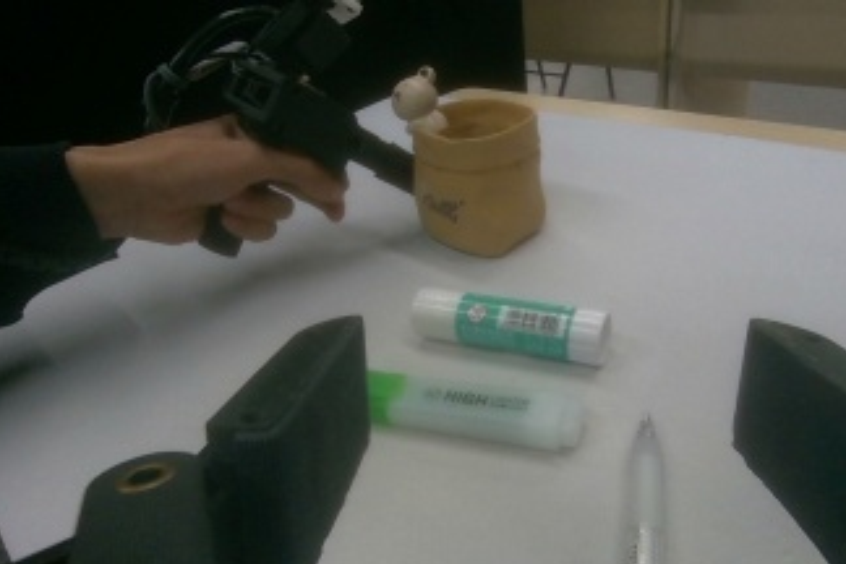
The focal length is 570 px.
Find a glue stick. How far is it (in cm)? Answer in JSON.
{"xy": [500, 322], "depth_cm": 26.7}
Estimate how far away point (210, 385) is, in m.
0.290
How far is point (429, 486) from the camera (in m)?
0.223
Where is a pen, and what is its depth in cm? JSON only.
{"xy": [646, 463], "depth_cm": 20.8}
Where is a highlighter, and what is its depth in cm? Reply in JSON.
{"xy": [531, 419], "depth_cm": 22.5}
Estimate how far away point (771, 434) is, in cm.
9.0
